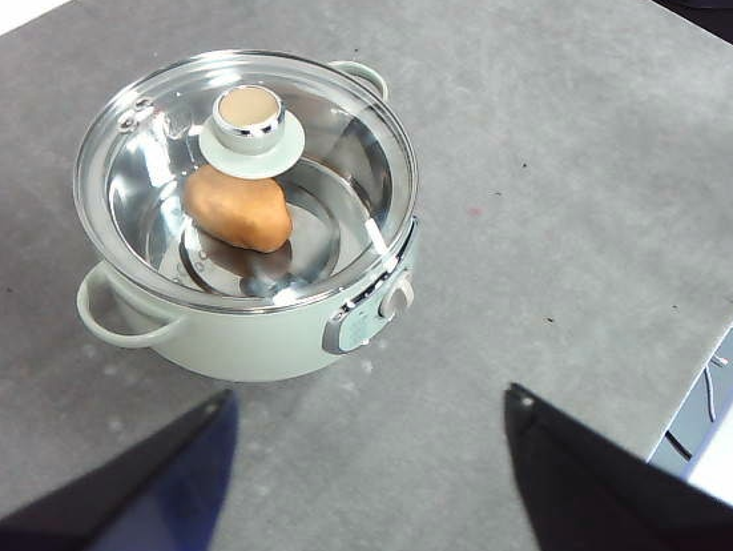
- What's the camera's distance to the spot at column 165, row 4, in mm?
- 730 millimeters or so.
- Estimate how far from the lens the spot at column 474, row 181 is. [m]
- About 0.627 meters from the camera.
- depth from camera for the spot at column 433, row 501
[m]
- It's roughly 0.457 meters from the lens.
